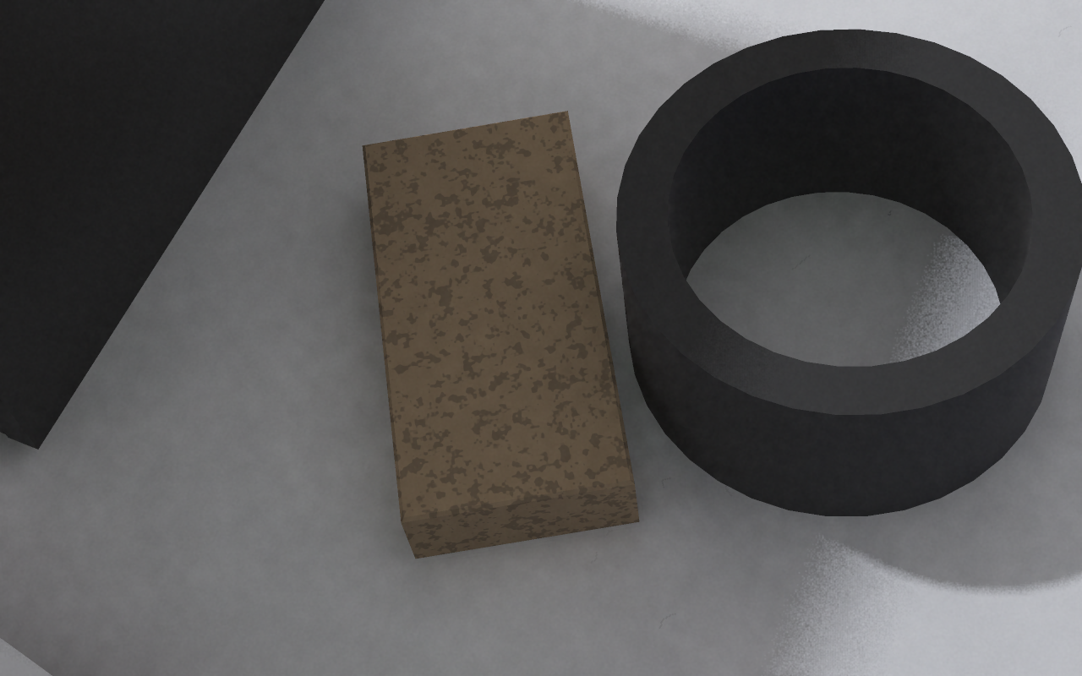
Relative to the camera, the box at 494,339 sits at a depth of 15.9 inches.
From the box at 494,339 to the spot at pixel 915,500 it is 3.9 inches.
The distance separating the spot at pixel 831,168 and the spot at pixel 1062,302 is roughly 3.3 inches.
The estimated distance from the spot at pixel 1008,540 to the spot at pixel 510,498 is 4.3 inches.
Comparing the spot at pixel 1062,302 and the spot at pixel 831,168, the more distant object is the spot at pixel 831,168.
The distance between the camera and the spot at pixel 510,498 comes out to 15.1 inches.
